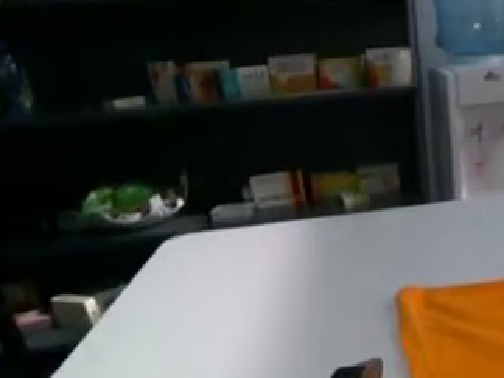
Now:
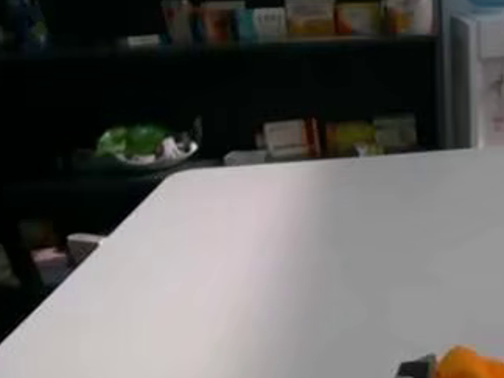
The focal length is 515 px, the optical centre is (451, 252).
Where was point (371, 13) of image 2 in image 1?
[351, 67]
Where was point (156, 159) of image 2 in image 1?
[142, 217]
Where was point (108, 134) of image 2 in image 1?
[93, 195]
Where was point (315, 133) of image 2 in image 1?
[300, 183]
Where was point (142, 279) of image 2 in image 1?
[144, 349]
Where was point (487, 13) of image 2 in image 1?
[464, 63]
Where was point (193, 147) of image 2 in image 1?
[180, 202]
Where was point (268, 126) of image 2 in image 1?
[254, 179]
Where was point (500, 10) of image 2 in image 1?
[476, 60]
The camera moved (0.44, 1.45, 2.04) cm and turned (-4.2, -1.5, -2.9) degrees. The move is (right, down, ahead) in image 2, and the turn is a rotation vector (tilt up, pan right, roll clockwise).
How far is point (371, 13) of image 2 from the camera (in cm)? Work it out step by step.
Same point in image 1: (351, 67)
Lens distortion: small
Corrected for the turn = (351, 67) rotated by (4.2, 1.5, 2.9) degrees = (373, 19)
Disparity in y = 19 - 13 = 6 px, too small to triangulate
Depth by eye ≈ 163.3 cm
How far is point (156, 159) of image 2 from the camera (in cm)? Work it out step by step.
Same point in image 1: (142, 217)
Lens distortion: small
Corrected for the turn = (142, 217) rotated by (4.2, 1.5, 2.9) degrees = (161, 164)
Disparity in x = 161 - 156 = 5 px, too small to triangulate
Depth by eye ≈ 157.8 cm
